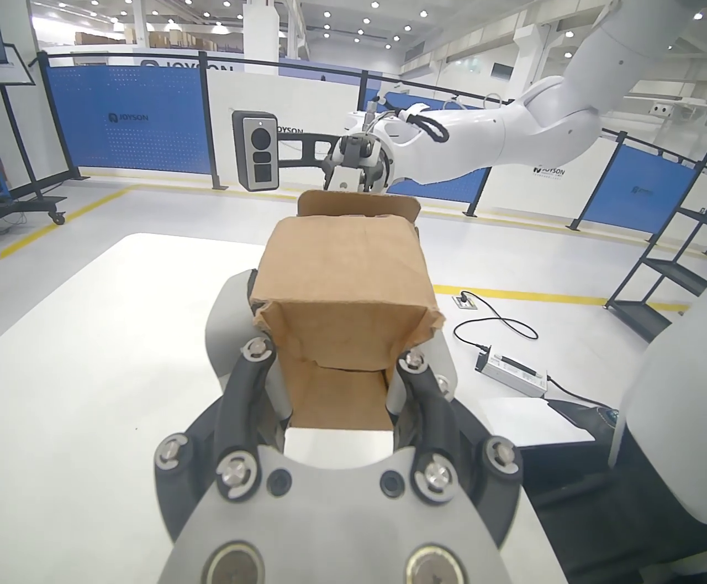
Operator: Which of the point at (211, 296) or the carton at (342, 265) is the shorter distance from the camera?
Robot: The carton at (342, 265)
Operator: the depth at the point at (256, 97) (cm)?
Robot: Around 230 centimeters
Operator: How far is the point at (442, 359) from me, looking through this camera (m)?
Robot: Around 0.10 meters
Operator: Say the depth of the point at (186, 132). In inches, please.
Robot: Around 96 inches
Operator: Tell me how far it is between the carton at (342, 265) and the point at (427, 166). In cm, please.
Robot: Around 29 centimeters
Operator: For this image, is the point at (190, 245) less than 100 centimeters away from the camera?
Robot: Yep
